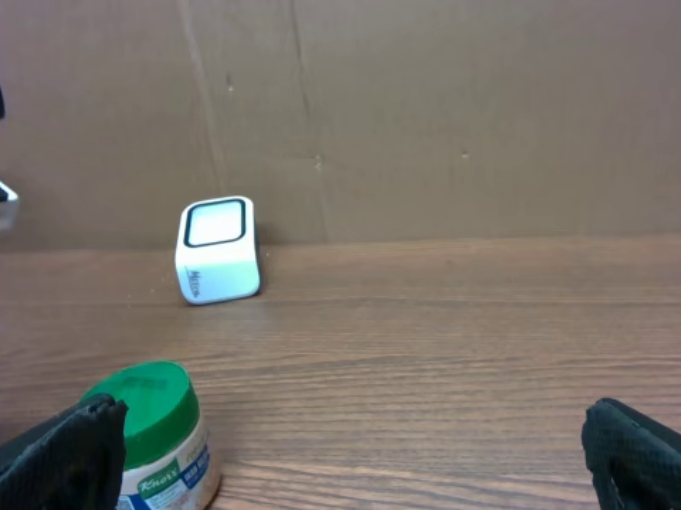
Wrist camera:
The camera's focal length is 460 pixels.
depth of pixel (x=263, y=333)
Roughly 47.0cm.
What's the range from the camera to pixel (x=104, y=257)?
Roughly 72.3cm.
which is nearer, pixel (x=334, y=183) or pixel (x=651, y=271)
Pixel (x=651, y=271).
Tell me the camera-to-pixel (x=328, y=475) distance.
Roughly 30.6cm.
